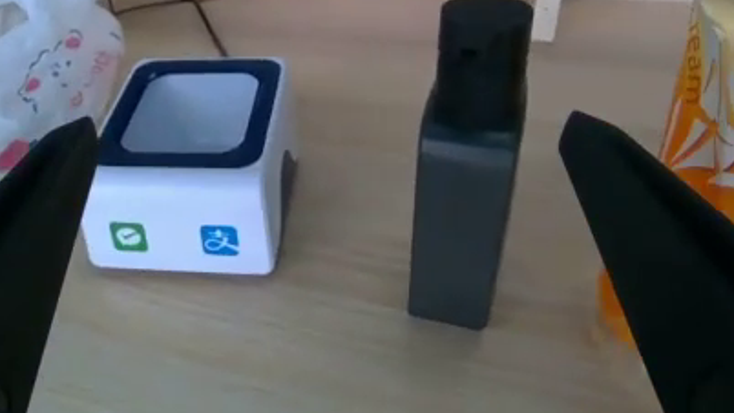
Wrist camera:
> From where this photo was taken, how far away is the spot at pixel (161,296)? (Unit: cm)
30.3 centimetres.
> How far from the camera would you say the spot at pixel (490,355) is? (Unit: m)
0.280 metres.
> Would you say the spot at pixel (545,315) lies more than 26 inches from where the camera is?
No.
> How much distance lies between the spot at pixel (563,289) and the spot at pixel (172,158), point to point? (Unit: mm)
198 millimetres.
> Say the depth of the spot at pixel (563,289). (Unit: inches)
12.1 inches.
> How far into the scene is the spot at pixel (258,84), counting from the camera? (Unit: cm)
33.0 centimetres.
